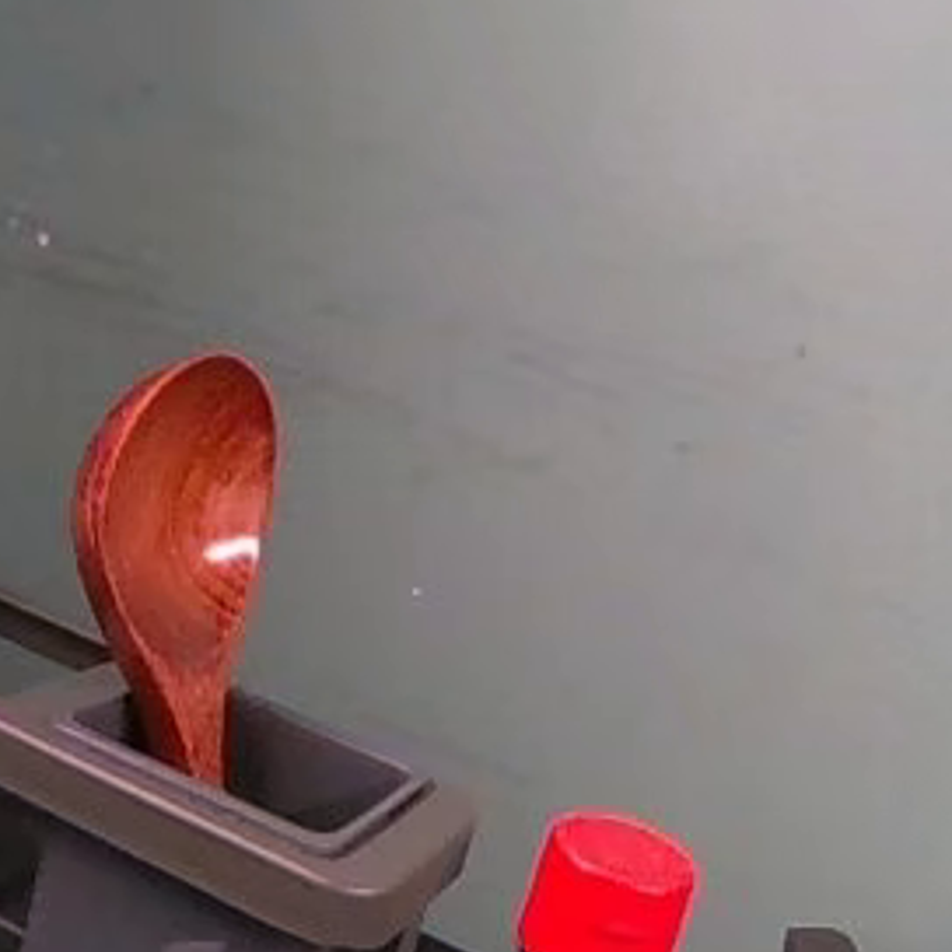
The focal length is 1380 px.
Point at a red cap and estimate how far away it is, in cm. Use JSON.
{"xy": [610, 890], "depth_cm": 24.4}
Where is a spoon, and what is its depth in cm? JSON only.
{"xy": [176, 477], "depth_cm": 29.1}
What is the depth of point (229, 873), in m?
0.243
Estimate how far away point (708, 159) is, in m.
0.756
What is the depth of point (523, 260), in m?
0.802
